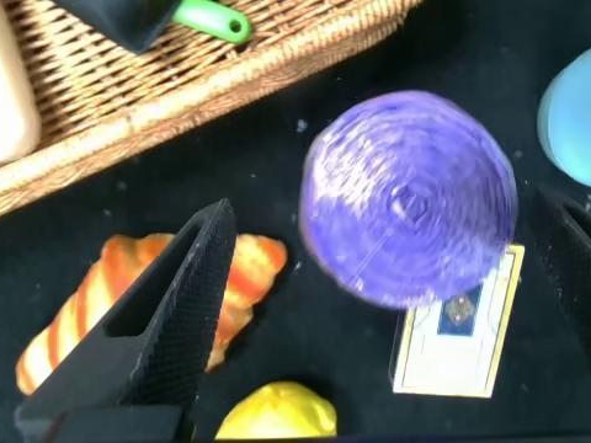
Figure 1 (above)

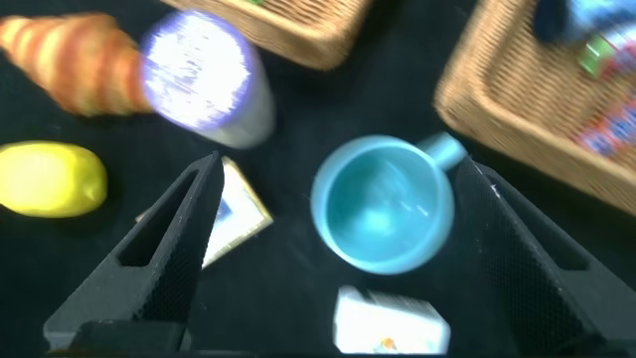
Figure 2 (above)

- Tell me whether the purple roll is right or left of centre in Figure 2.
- left
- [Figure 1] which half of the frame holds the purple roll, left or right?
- right
